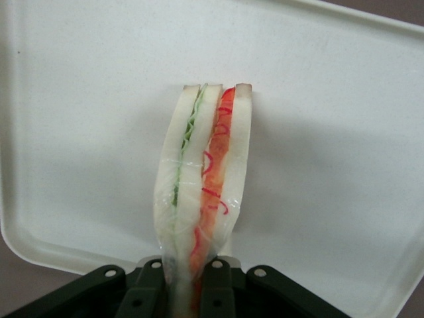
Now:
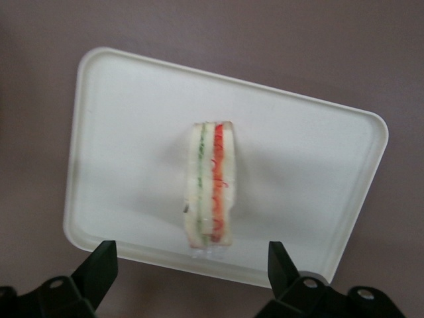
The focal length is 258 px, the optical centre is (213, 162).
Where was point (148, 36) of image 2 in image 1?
out of view
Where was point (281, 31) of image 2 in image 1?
out of view
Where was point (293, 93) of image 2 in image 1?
[366, 16]
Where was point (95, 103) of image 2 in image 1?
[24, 36]
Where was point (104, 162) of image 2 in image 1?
[50, 137]
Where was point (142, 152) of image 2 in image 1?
[107, 122]
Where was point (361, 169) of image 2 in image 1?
out of view
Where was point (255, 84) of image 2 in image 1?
out of view
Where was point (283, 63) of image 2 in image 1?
out of view
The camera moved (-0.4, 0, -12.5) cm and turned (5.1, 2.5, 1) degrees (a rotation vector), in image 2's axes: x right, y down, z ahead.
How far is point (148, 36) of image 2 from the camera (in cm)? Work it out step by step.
Same point in image 1: out of view, so can't triangulate
Estimated depth ≈ 29.8 cm
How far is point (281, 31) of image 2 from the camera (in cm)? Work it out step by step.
Same point in image 1: out of view, so can't triangulate
Estimated depth ≈ 29.4 cm
